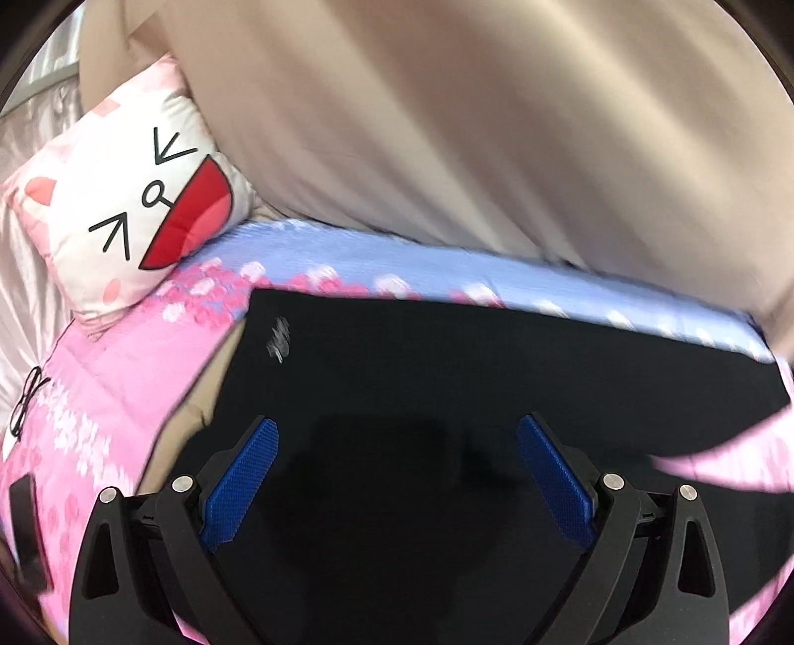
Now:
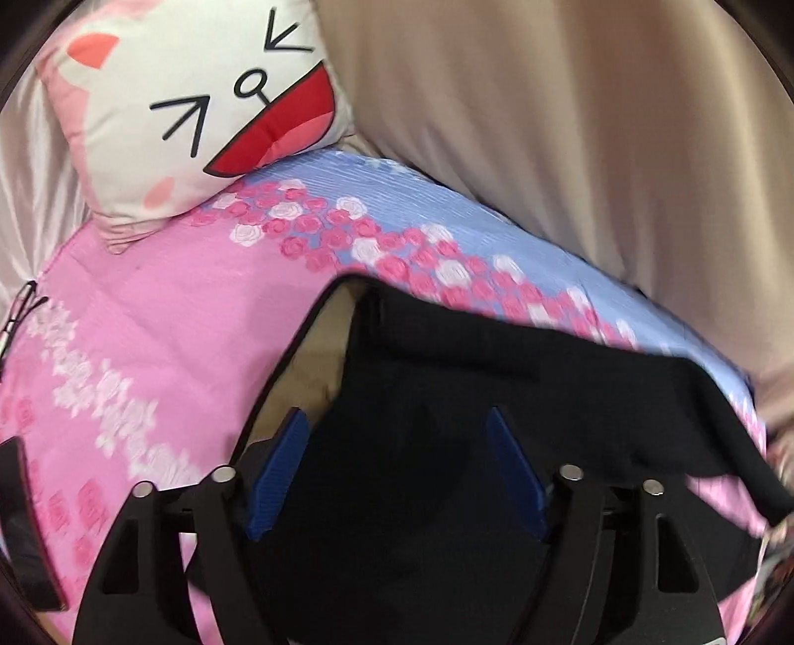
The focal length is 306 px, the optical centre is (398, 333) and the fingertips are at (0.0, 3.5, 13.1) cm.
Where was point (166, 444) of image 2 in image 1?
[113, 464]
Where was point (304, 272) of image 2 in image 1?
[208, 334]
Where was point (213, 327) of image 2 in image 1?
[146, 384]
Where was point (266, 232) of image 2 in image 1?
[186, 308]
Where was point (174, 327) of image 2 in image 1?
[124, 386]
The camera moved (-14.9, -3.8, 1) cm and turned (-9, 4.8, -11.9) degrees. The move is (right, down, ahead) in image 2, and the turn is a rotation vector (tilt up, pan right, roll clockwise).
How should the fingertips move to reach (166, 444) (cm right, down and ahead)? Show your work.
Match in image 1: (113, 464)
Lens distortion: too large to triangulate
Estimated depth ≈ 15.6 cm
Right of the camera ≈ -16.1 cm
Down from the camera ≈ 7.7 cm
From the fingertips = (right, down, depth) - fingertips = (-16.1, 7.7, 15.6) - (0.0, 3.5, 13.1) = (-16.1, 4.2, 2.5) cm
Between the fingers? no
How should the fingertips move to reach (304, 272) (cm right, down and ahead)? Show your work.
Match in image 1: (208, 334)
Lens distortion: too large to triangulate
Estimated depth ≈ 27.0 cm
Right of the camera ≈ -8.7 cm
Down from the camera ≈ -5.7 cm
From the fingertips = (right, down, depth) - fingertips = (-8.7, -5.7, 27.0) - (0.0, 3.5, 13.1) = (-8.7, -9.2, 13.9) cm
Between the fingers? no
